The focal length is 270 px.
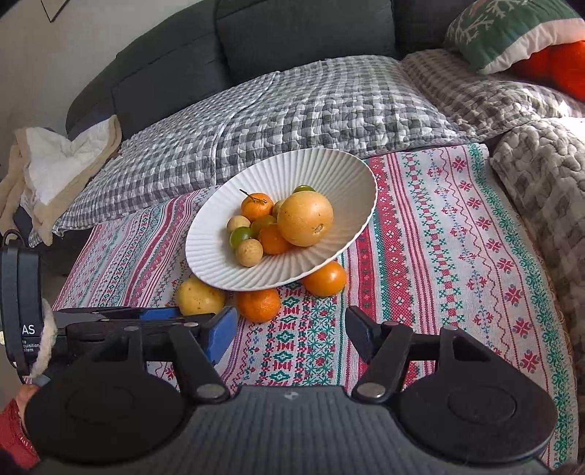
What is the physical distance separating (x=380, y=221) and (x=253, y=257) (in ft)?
0.408

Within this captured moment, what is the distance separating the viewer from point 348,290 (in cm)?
22.3

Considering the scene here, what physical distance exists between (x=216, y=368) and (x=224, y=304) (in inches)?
2.54

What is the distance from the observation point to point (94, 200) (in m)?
0.574

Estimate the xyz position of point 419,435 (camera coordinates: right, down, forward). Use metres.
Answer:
(0.025, 0.036, 0.039)

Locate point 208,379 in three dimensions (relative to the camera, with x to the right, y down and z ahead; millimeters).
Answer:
(-20, 33, 60)

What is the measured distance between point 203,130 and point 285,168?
23.7 centimetres

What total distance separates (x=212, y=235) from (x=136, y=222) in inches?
10.10

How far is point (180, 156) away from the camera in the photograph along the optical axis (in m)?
0.440

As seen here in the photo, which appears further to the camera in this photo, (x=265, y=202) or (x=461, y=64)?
(x=461, y=64)

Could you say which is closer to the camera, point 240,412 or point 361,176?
point 240,412

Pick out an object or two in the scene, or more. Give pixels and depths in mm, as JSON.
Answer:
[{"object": "smooth orange fruit", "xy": [324, 278], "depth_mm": 221}]

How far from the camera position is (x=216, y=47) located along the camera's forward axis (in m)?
0.731

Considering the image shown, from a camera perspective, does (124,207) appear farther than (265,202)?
Yes

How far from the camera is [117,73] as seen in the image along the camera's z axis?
849 millimetres

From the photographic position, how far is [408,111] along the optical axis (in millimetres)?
304

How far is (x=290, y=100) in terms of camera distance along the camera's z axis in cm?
43.2

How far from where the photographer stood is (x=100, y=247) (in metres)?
0.469
